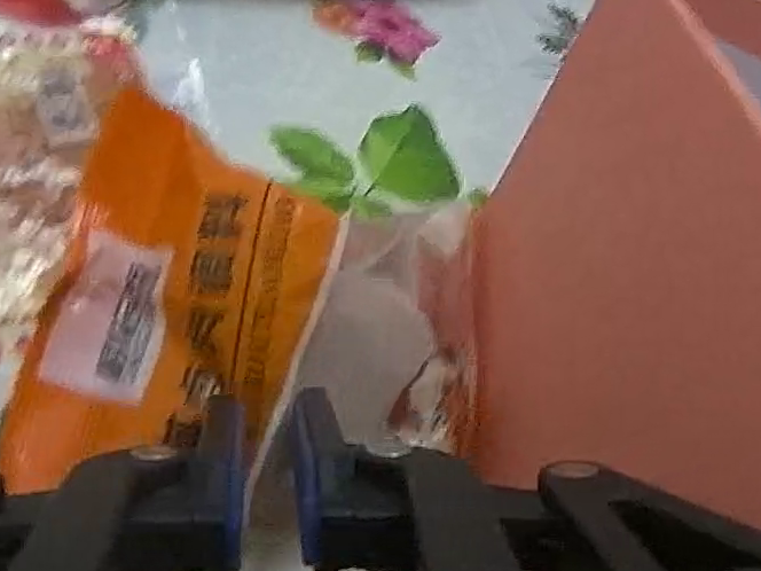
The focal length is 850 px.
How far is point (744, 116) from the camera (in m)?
0.12
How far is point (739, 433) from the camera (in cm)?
10.8
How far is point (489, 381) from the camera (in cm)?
19.6
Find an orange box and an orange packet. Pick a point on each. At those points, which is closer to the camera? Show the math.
Orange box: pixel (707, 240), depth ≈ 12.6 cm
Orange packet: pixel (177, 297), depth ≈ 17.9 cm
Comparison: 12.6 < 17.9
Closer to the camera: orange box
